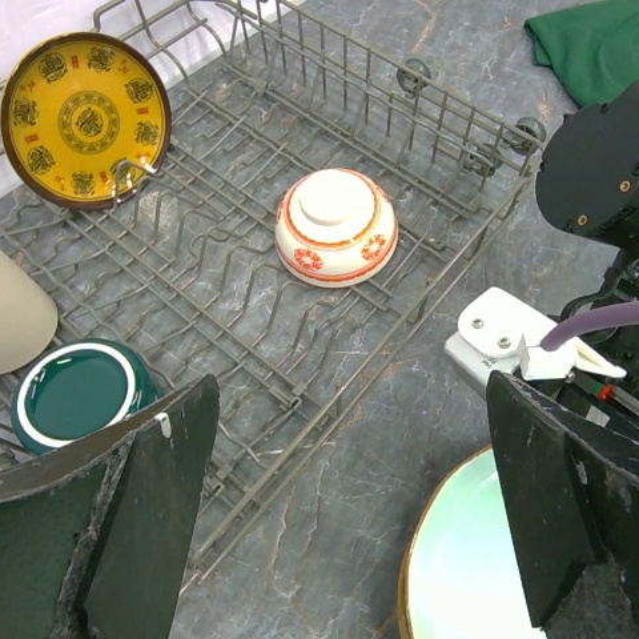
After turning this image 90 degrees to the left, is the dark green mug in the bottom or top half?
bottom
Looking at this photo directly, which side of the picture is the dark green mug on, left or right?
left
